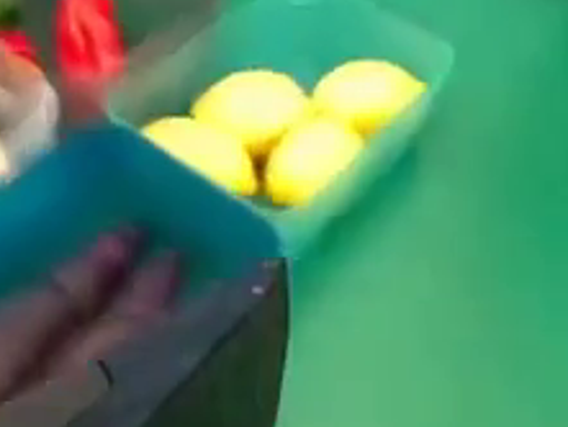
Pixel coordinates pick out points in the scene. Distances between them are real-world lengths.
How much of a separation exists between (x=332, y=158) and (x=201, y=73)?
0.368 feet

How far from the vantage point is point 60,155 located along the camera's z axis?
0.427 meters

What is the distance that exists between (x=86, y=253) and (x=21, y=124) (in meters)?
0.074

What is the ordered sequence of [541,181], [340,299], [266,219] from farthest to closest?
[541,181] > [340,299] > [266,219]

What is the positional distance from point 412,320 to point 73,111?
0.684ft

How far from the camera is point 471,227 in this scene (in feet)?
1.625

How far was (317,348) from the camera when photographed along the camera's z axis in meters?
0.437

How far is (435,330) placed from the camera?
44.7 centimetres

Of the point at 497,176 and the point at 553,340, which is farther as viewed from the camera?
the point at 497,176

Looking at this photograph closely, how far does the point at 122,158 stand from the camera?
1.442 feet

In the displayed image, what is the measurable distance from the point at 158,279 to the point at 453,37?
12.00 inches

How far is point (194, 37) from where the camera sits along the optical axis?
0.491m

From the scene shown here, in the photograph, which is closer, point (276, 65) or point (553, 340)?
point (553, 340)

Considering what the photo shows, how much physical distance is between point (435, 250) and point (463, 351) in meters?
0.066

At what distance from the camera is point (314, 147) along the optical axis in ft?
1.504

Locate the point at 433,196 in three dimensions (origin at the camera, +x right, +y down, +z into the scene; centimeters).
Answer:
(9.3, -1.1, 50.8)

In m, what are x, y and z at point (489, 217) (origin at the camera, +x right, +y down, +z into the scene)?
(0.126, 0.002, 0.501)

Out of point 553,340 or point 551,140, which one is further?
point 551,140

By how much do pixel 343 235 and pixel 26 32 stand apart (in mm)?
260

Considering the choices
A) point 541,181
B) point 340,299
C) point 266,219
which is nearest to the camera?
point 266,219

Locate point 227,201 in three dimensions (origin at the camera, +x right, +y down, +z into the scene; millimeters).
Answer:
(-26, -6, 408)

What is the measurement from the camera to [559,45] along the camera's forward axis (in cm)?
61.8

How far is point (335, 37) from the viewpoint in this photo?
0.549 meters
